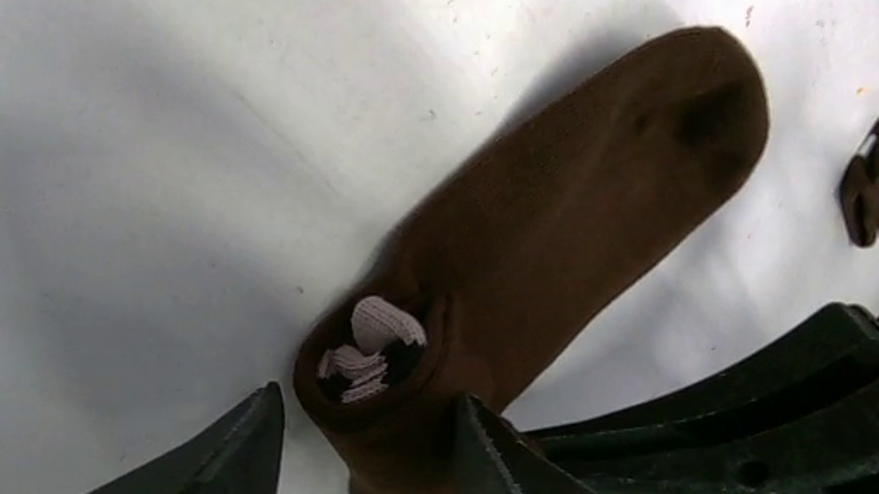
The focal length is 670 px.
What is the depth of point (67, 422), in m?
0.130
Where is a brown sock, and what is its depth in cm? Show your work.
Location: (572, 204)
Edges: (350, 493), (699, 27)
Apparent size = sqrt((699 - 350)**2 + (493 - 27)**2) = 582 px
Actual size ~ 14.9 cm
Depth = focal length * actual size / apparent size = 670 * 14.9 / 582 = 17.2 cm
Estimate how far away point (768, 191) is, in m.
0.264
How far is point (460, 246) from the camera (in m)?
0.166
